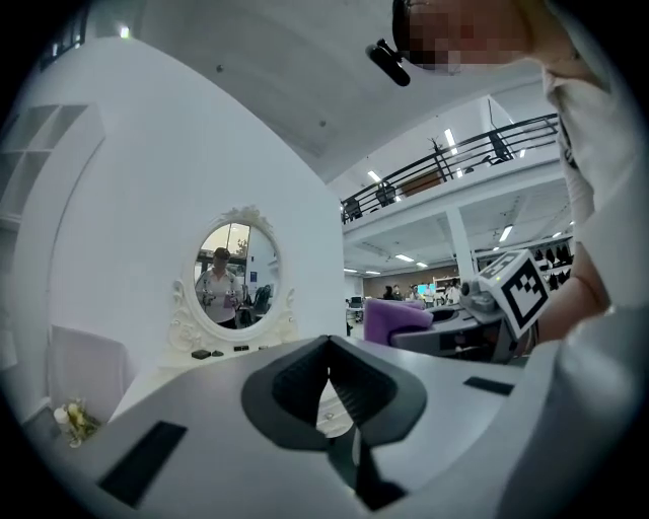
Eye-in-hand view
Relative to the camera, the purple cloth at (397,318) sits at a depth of 15.6 centimetres.
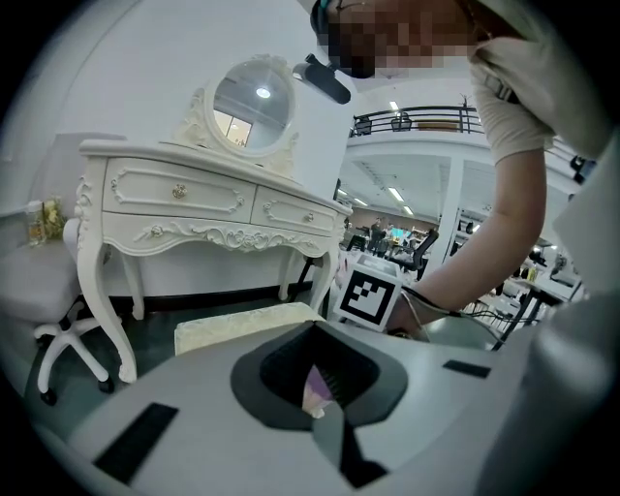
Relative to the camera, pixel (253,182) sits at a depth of 38.0 centimetres.
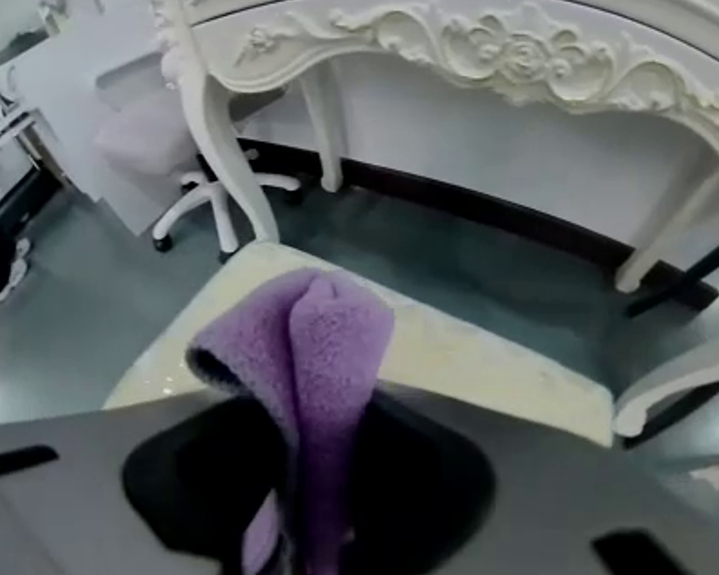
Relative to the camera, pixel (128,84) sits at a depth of 52.8 centimetres.
